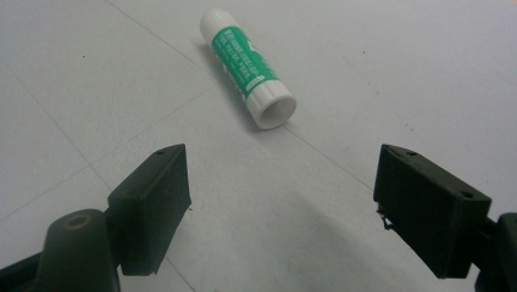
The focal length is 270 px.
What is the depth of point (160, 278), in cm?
11.3
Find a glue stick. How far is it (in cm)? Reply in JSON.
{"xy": [270, 100], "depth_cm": 14.1}
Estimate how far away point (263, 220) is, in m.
0.13
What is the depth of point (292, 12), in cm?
23.7
